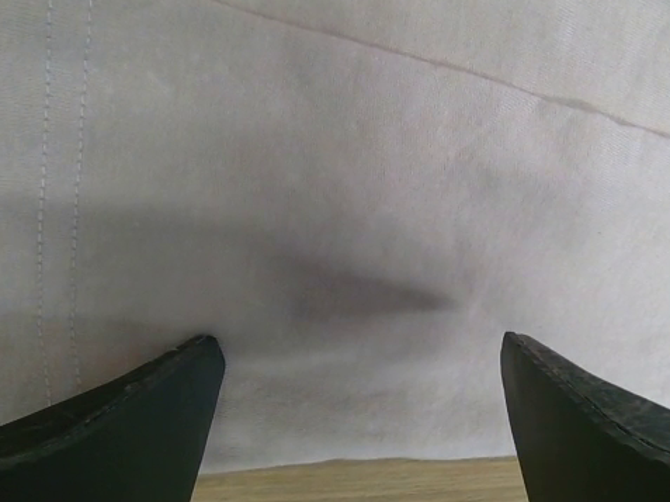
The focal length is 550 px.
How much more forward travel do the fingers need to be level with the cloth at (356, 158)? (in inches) Looks like 1.3 inches.
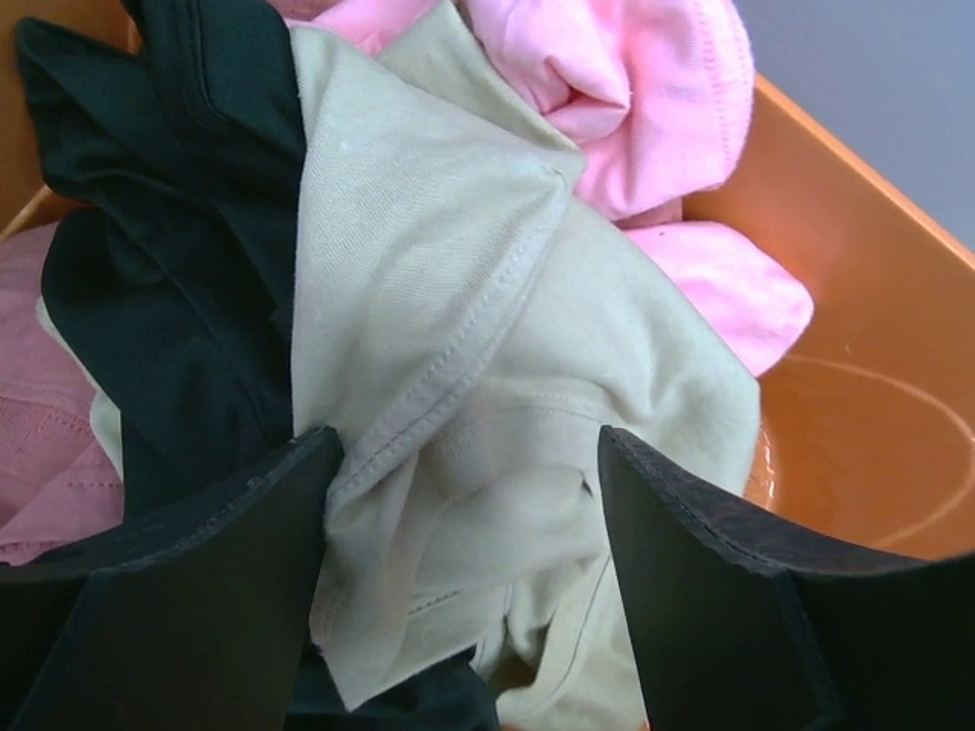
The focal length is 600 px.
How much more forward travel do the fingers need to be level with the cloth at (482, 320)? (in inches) Looks like 0.4 inches.
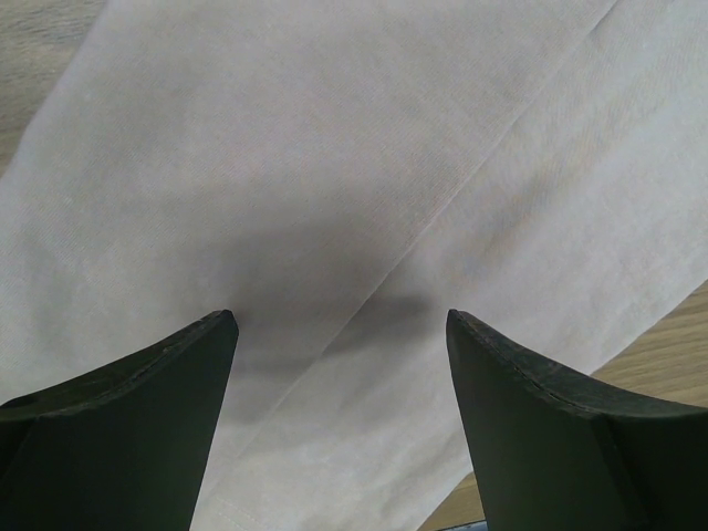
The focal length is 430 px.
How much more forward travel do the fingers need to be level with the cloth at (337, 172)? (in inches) Looks like 1.2 inches.
